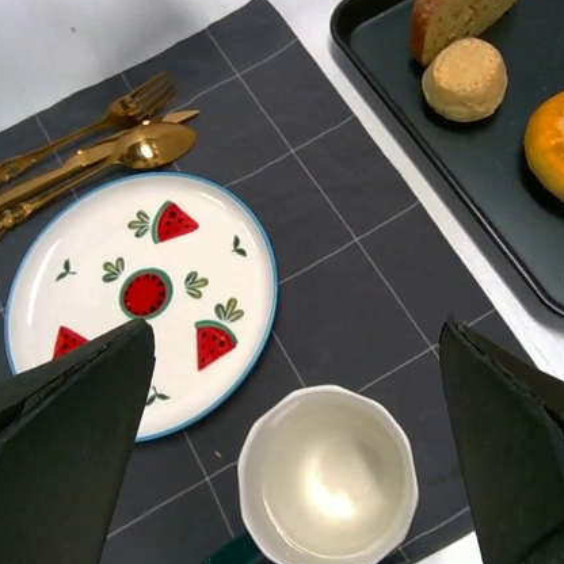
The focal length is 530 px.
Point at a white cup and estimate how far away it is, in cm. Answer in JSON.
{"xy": [327, 481], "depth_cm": 27.3}
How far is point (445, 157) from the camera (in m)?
0.418
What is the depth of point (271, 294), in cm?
38.1
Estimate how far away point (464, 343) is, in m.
0.128
